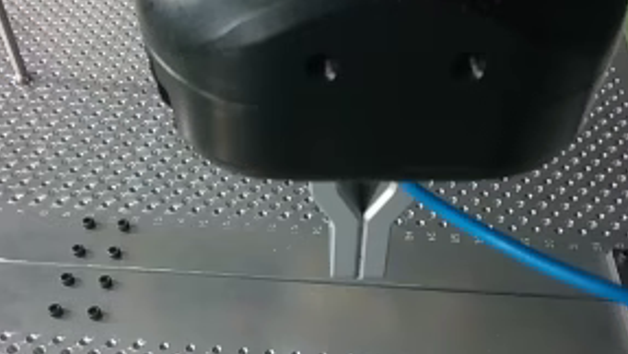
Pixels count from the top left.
Input: How far off is pixel <508, 335> from pixel <521, 206> (millimeters)?
Output: Approximately 141 mm
Input: Need to know if pixel <31, 86> is further from the camera than pixel <508, 335>. (Y/N)
Output: Y
Input: what is distance of pixel <169, 291> to the camera
Use millimeters.
Output: Approximately 526 mm
